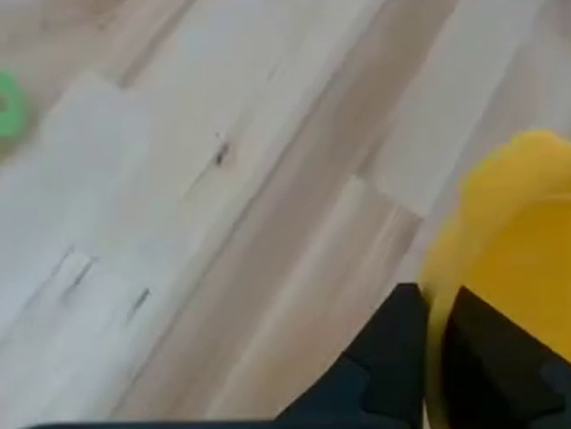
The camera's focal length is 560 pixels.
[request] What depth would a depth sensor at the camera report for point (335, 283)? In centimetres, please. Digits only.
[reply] 27.1
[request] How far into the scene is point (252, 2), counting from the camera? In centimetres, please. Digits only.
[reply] 29.7
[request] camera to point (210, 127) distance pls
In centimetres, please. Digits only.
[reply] 28.0
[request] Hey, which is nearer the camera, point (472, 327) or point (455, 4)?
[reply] point (472, 327)
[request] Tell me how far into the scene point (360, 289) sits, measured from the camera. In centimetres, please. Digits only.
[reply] 27.2
